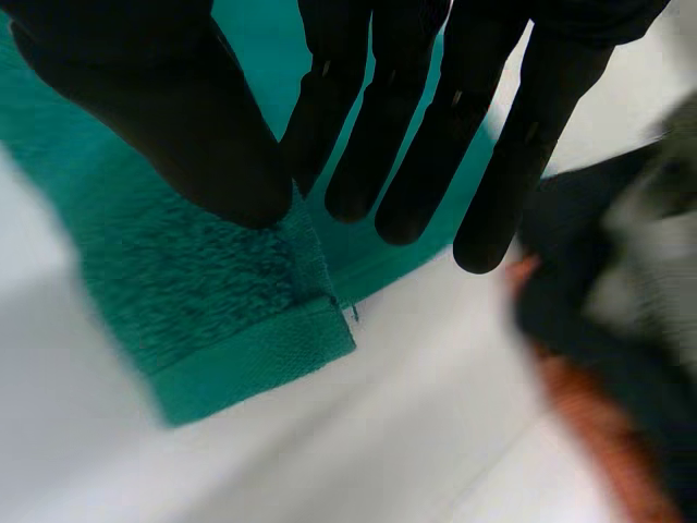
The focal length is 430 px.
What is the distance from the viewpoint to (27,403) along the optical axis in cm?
18.0

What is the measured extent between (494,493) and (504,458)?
0.071 feet

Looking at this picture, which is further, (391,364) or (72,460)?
(391,364)

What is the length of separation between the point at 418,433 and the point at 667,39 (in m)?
0.574

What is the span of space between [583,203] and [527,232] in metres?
0.040

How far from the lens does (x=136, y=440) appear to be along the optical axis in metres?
0.193

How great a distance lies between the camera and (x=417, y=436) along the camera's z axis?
24.9cm

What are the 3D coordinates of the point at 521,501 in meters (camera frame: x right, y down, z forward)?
(0.113, 0.156, 0.271)

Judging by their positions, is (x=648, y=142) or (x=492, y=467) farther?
(x=648, y=142)

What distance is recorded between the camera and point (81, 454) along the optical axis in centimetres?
18.4

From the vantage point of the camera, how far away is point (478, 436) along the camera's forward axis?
0.266 meters

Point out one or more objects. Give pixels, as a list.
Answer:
- towel [207,316]

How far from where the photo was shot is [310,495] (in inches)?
8.66

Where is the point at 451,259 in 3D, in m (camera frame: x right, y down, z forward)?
(0.069, 0.001, 0.279)

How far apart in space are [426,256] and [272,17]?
6.94 inches

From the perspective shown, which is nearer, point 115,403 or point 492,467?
point 115,403

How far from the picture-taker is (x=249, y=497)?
20.7 cm

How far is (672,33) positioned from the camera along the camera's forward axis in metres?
0.513
